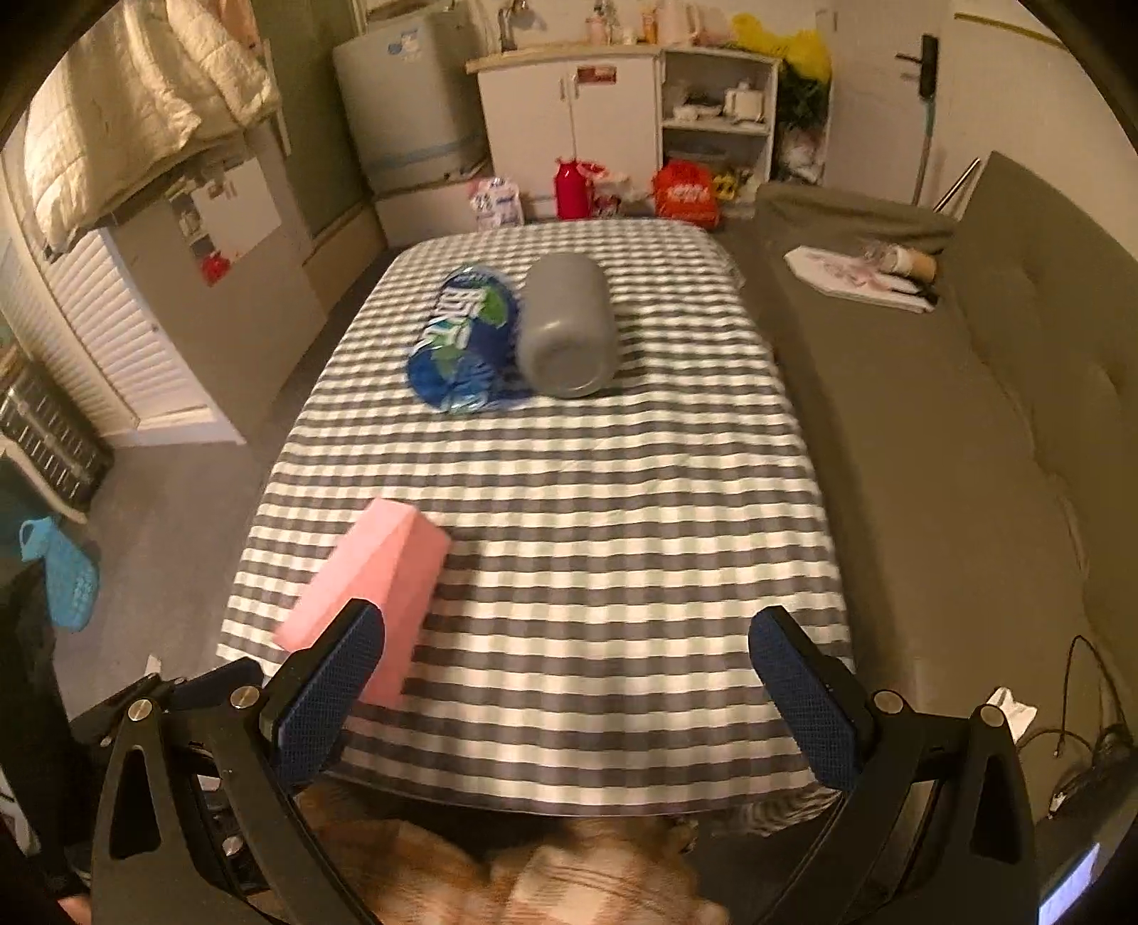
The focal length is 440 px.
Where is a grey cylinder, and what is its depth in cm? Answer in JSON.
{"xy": [567, 335], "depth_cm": 26.6}
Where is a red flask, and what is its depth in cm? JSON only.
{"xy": [570, 184], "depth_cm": 129.0}
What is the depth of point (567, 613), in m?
0.221
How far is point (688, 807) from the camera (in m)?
0.157
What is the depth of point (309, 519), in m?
0.273
